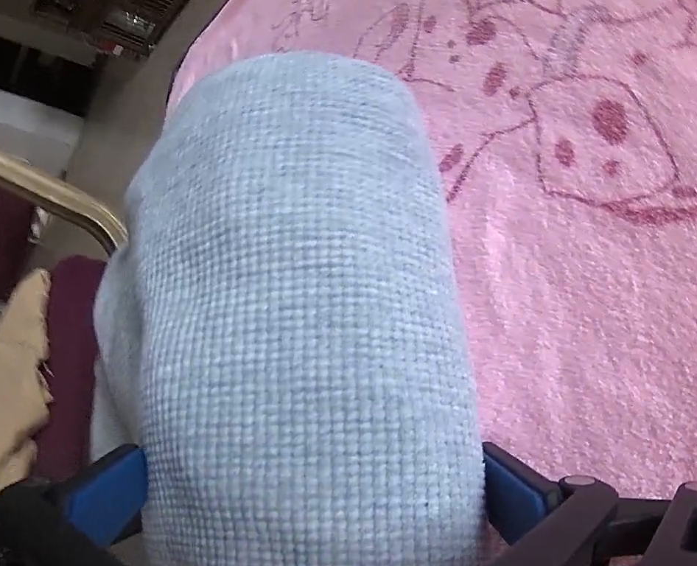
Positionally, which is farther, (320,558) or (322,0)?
(322,0)

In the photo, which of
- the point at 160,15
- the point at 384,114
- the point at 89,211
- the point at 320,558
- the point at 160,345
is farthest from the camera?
the point at 160,15

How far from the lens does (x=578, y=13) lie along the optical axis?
0.544 feet

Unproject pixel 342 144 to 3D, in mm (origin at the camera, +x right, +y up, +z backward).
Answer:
(-1, 36, -140)

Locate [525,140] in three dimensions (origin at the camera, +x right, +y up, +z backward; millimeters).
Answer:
(59, 48, -172)

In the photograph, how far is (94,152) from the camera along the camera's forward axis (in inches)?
106.18

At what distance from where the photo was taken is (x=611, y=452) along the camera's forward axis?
0.401ft

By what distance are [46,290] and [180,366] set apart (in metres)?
0.382

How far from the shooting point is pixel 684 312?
0.119m

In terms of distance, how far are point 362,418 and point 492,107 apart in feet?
0.425

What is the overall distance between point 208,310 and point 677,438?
11.5 cm

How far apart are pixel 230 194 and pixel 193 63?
0.377 meters

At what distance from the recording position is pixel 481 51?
0.197 meters

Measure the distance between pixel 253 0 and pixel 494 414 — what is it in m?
0.368

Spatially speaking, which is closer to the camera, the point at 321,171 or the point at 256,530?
the point at 256,530

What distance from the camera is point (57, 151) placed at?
313.7cm

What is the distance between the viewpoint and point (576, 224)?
0.149 meters

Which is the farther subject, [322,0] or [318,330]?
[322,0]

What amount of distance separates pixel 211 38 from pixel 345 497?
0.431 meters

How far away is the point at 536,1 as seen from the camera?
0.181 metres

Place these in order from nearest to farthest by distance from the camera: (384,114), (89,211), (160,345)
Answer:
1. (160,345)
2. (384,114)
3. (89,211)

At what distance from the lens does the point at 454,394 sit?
4.60 inches

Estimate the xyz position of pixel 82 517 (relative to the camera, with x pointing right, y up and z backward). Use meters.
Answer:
(-0.047, -0.042, -0.083)
